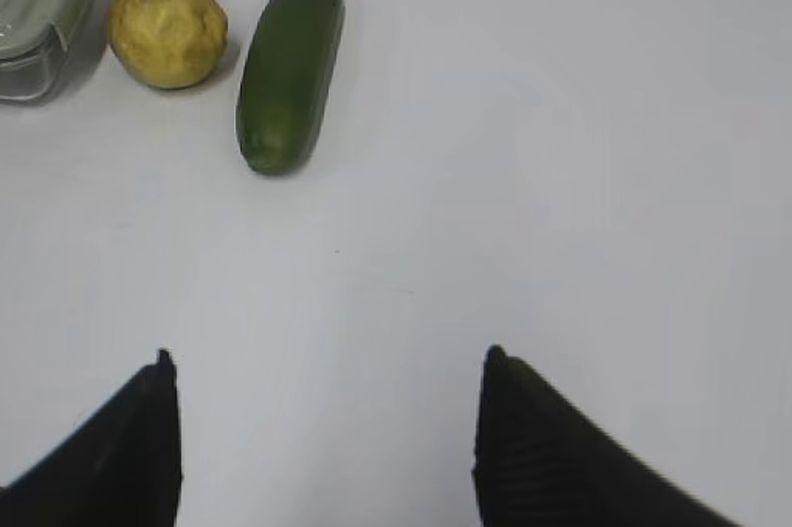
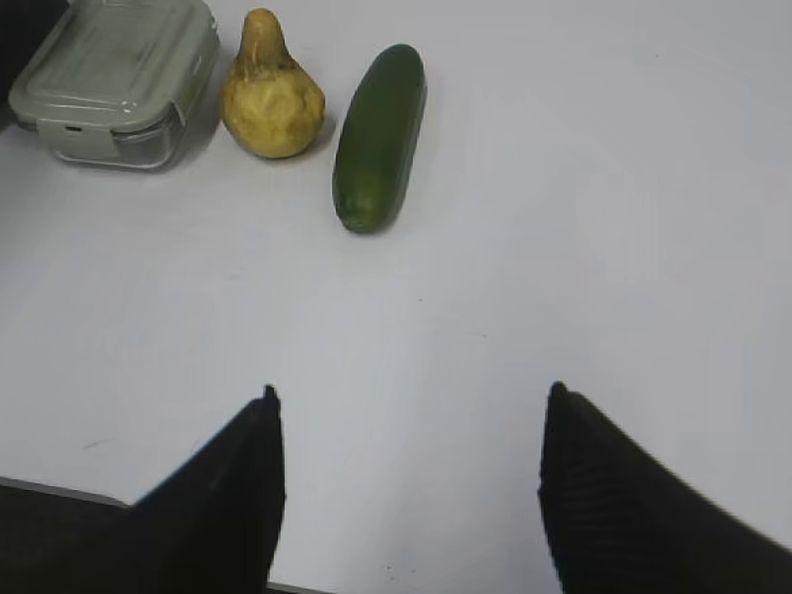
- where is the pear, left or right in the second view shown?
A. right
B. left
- B.
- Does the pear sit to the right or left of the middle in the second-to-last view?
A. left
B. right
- A.
